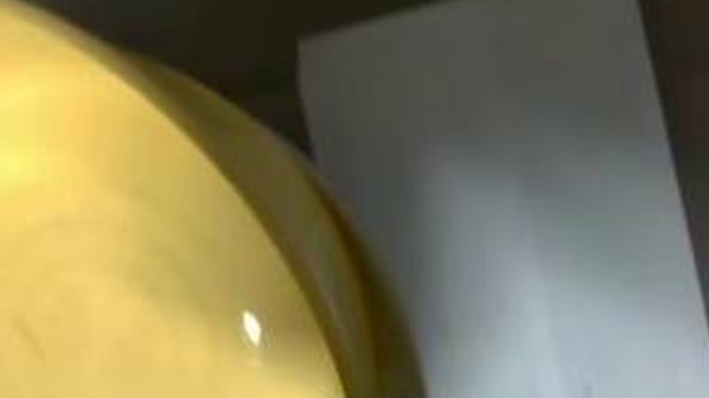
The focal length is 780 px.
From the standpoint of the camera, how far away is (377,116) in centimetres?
16.6

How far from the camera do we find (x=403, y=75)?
0.164 meters

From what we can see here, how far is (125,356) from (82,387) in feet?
0.038

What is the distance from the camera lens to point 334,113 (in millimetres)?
168

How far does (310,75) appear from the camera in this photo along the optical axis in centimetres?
16.9

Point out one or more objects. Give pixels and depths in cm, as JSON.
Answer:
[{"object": "white label", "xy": [566, 233], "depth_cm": 15.6}]

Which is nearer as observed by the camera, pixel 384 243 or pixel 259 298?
pixel 259 298

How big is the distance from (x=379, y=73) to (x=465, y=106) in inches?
0.78

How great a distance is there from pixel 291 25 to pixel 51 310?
7.7cm

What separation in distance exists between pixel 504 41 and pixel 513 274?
1.87 inches

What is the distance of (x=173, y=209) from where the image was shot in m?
0.141

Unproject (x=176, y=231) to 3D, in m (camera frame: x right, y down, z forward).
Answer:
(-0.032, 0.006, 0.141)

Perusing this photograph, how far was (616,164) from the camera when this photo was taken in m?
0.153

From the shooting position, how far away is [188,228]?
14.1cm

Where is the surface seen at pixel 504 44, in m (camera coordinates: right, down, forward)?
(0.031, -0.032, 0.158)

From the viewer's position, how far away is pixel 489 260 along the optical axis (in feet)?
0.527

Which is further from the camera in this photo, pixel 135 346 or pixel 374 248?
pixel 374 248
